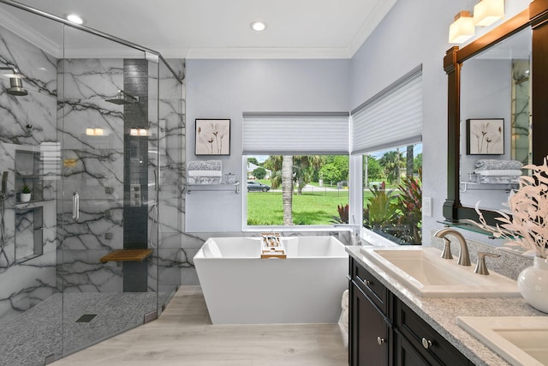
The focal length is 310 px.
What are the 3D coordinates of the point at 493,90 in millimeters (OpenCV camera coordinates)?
(1026, -432, 1465)

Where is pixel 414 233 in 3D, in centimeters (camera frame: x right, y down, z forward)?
(111, 40, 246)

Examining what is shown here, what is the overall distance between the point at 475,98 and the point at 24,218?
9.56ft

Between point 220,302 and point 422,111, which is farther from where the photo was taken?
point 220,302

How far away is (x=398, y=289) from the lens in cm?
127

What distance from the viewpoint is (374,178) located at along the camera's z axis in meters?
3.30

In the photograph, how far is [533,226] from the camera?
3.29 feet

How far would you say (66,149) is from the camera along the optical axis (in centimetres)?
239

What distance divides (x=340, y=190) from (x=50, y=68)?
3111 millimetres

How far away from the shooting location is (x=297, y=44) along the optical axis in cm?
353

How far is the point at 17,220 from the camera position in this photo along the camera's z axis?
7.09ft

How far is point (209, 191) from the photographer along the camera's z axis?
3725 millimetres

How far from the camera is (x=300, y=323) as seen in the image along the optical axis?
9.09ft

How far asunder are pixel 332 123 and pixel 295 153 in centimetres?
57

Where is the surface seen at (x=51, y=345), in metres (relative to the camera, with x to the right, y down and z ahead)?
(-1.61, 1.17, 2.27)

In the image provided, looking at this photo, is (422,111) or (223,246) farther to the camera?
(223,246)

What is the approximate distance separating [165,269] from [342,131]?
255cm

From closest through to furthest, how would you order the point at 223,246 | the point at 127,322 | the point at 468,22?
the point at 468,22, the point at 127,322, the point at 223,246

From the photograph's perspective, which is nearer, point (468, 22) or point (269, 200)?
point (468, 22)

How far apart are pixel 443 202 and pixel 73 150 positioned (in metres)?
2.67

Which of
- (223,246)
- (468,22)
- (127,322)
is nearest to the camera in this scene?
(468,22)

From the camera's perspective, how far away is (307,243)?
142 inches

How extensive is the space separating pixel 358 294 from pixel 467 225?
2.31 ft
